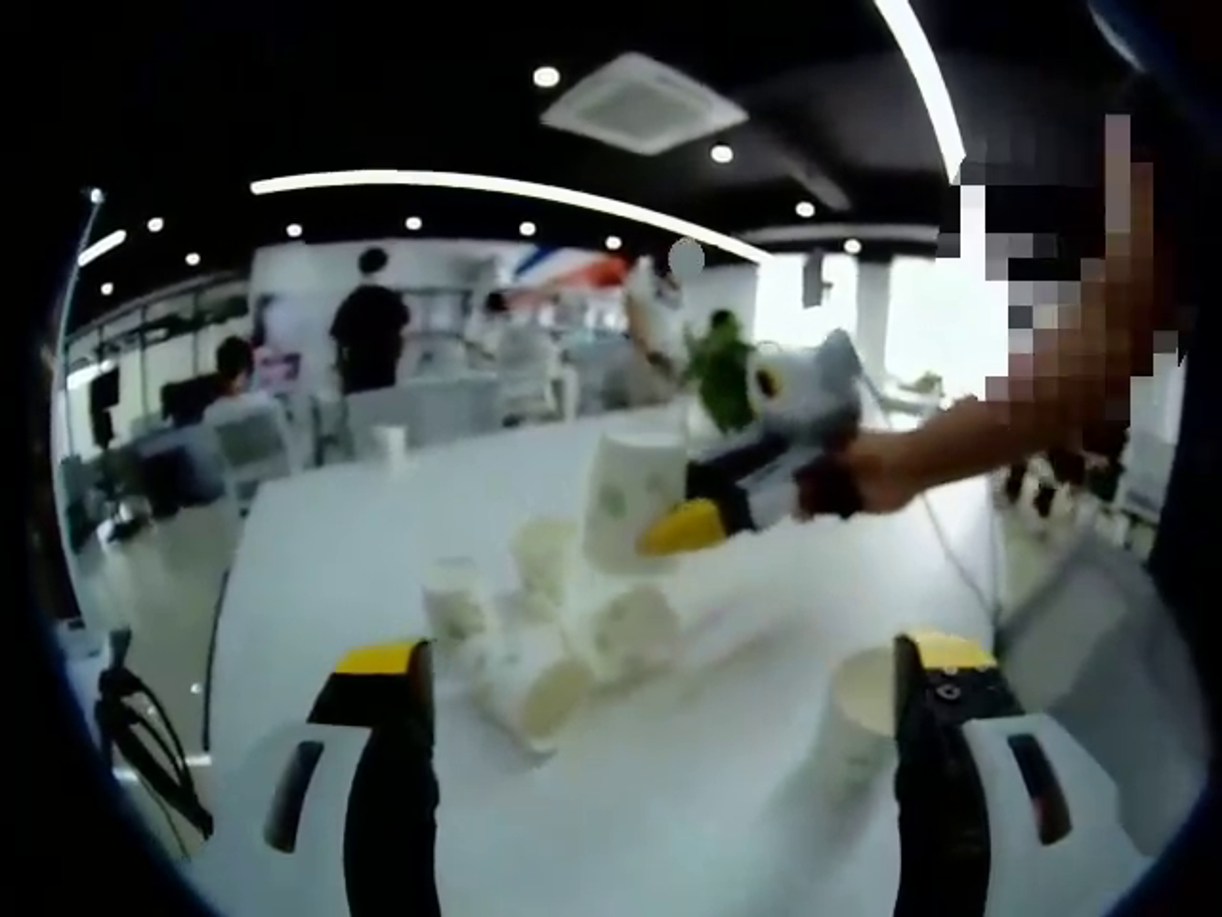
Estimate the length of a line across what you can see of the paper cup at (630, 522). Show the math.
Actual size ≈ 8.8 cm
Edges: (623, 574), (644, 436)
Size in pixels = √((644 − 623)² + (574 − 436)²) = 140 px
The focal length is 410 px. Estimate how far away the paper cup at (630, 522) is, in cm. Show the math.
Depth = focal length × actual size ÷ size in pixels = 410 × 8.8 ÷ 140 = 25.8 cm
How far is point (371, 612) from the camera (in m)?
0.33
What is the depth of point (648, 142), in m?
2.06
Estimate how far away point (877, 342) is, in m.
4.48
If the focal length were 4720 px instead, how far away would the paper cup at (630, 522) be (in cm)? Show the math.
Depth = focal length × actual size ÷ size in pixels = 4720 × 8.8 ÷ 140 = 296.7 cm
